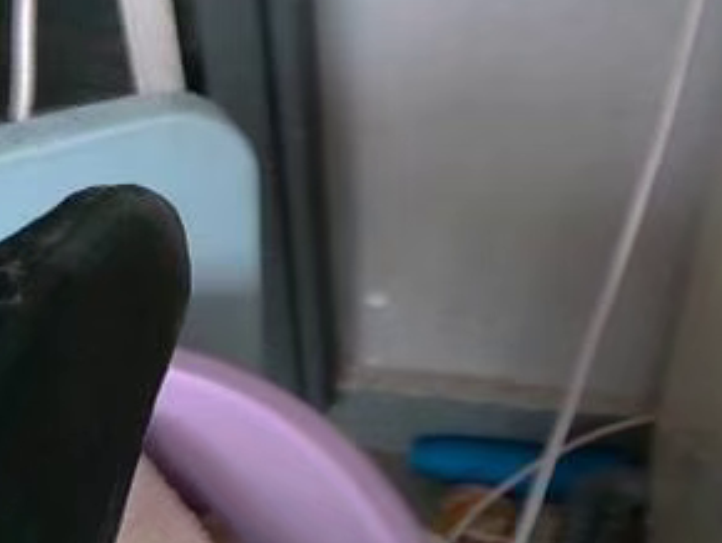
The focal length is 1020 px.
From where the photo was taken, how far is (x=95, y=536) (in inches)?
3.33

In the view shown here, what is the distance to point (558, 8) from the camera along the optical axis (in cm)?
71.3

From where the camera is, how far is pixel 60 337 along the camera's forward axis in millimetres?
75

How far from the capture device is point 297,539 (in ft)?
1.197

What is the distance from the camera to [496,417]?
962mm

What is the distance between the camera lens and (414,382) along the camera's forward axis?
98.6 centimetres

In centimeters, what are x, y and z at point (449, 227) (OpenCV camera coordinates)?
(7.8, -3.8, 87.5)

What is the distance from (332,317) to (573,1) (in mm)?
386

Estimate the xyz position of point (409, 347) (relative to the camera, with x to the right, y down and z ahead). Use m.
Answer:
(0.049, 0.072, 0.982)

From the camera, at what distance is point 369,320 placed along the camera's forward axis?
96.9 centimetres

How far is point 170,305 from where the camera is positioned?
0.103 m

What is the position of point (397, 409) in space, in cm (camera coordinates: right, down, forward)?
(3.7, 13.3, 99.3)

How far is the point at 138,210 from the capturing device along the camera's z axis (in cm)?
9.7
